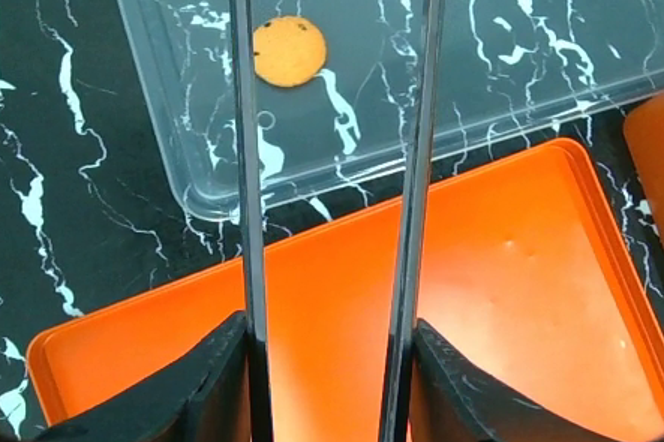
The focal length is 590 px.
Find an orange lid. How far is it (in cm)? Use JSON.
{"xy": [531, 286], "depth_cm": 32.9}
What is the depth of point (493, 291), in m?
0.328
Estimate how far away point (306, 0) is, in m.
0.338
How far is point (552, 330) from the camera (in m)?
0.328
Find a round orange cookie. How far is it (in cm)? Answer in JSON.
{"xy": [288, 42], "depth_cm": 32.7}
